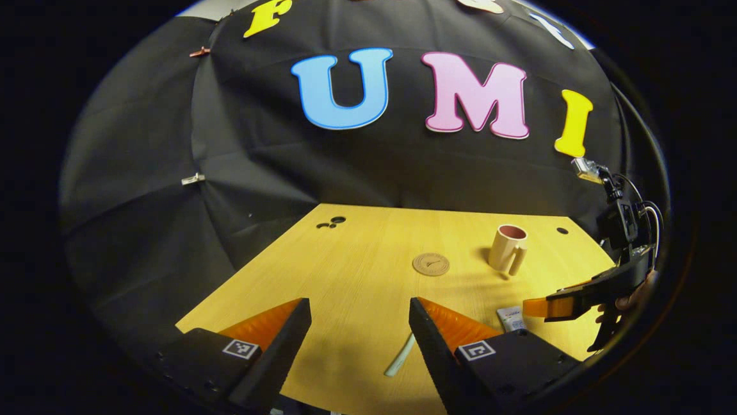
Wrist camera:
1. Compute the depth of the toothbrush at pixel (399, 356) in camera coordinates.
Roughly 0.219 metres
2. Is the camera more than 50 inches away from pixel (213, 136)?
No
